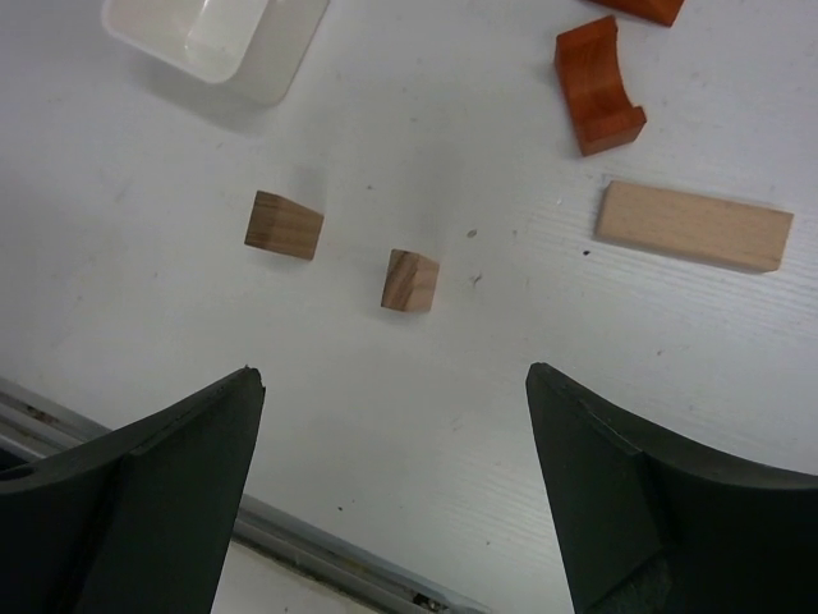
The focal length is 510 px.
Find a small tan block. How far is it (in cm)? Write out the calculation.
Location: (283, 227)
Opposite edges: (278, 252), (291, 202)
Apparent size = √((291 − 278)² + (252 − 202)²) = 52 px
Real size ≈ 2.8 cm
Depth = focal length × real size / apparent size = 510 × 2.8 / 52 = 27.5 cm
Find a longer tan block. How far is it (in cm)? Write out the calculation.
Location: (720, 230)
Opposite edges: (602, 208), (785, 244)
Apparent size = √((785 − 602)² + (244 − 208)²) = 187 px
Real size ≈ 9.0 cm
Depth = focal length × real size / apparent size = 510 × 9.0 / 187 = 24.5 cm
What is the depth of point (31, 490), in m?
0.062
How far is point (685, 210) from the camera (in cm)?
26.0
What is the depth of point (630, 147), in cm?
27.9
